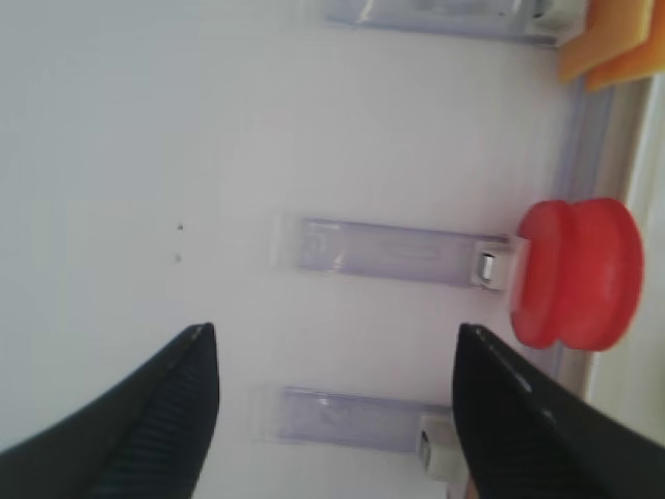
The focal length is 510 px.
[request] The point at 75,78 and the point at 249,163: distance? Measure in centimeters. Roughly is fine. Tell me briefly.
[reply] That's roughly 12 centimeters.
[request] For this image, determine the depth of the point at 383,299. Measure in centimeters. Roughly is fine. Tell me briefly.
[reply] 33 centimeters, roughly.
[request] How far do you reckon the point at 383,299 is from the point at 405,113? Measure in centimeters. Roughly is fine. Tell me briefly.
[reply] They're about 12 centimeters apart.
[request] Estimate the distance that separates the point at 645,95 and the point at 579,235. Measure in centimeters. Roughly is fine. Tell me briefly.
[reply] Roughly 11 centimeters.
[request] What is the distance between the camera and the point at 645,95? Measure in centimeters. Roughly is fine. Tell me briefly.
[reply] 29 centimeters, roughly.
[request] Estimate the camera's range to the point at 579,235. Measure in centimeters. Roughly is fine. Tell me briefly.
[reply] Somewhere near 24 centimeters.
[request] Which one is farther, camera-wise: the point at 464,405 or the point at 75,78? Tell me briefly.
[reply] That would be the point at 75,78.
